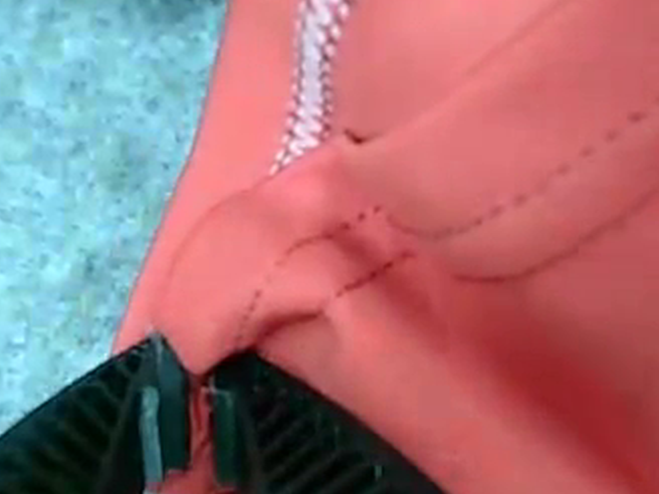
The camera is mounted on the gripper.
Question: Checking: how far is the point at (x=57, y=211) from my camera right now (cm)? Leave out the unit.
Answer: 11

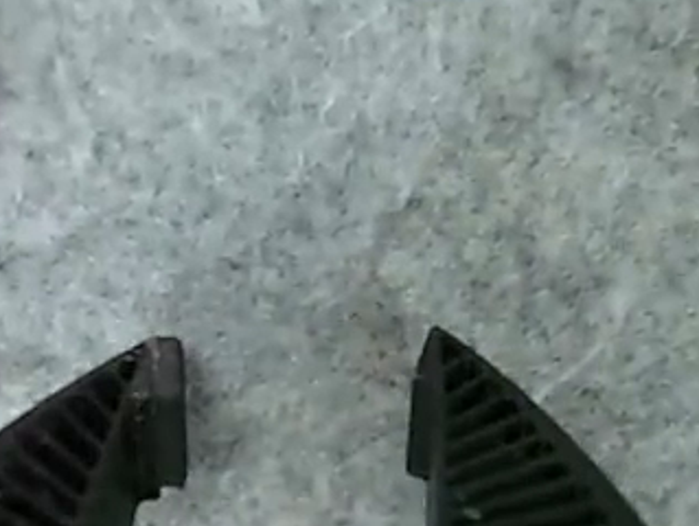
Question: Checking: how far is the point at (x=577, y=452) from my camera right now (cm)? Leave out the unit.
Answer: 11

